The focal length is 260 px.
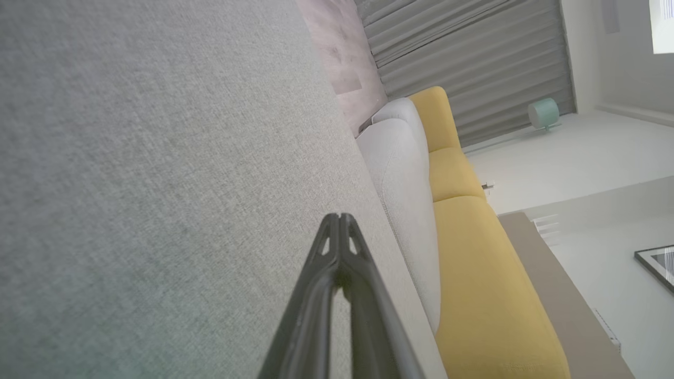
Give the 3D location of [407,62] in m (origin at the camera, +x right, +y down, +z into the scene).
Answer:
(0.886, -1.739, 3.195)

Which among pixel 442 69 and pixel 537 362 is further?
pixel 442 69

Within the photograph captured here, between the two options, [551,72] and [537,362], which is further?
[551,72]

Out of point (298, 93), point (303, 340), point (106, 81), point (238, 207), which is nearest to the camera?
point (303, 340)

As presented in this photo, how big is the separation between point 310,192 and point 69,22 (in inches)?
6.53

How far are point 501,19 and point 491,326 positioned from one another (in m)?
3.40

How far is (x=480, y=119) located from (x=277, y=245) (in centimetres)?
376.9

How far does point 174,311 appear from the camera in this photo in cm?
10.9

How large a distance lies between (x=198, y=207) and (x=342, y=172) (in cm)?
18.7

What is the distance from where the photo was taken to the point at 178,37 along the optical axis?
0.477ft

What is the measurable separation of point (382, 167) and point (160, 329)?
0.67 m

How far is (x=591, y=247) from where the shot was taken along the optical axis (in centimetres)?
156.6

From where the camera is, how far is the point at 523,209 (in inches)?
69.68

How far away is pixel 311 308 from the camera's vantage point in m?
0.06

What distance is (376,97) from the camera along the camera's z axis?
2.66 metres

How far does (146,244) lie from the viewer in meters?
0.11

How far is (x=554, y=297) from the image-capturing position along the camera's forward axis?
43.89 inches

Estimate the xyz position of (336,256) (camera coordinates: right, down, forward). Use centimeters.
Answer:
(0.0, 1.7, 7.7)

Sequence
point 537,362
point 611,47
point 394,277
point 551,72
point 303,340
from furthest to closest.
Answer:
1. point 551,72
2. point 611,47
3. point 537,362
4. point 394,277
5. point 303,340

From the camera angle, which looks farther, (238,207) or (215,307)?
(238,207)

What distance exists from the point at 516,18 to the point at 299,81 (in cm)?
370.3

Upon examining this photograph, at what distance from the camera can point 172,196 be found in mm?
120

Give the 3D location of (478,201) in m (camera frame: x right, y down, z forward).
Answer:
(0.850, 0.006, 1.538)
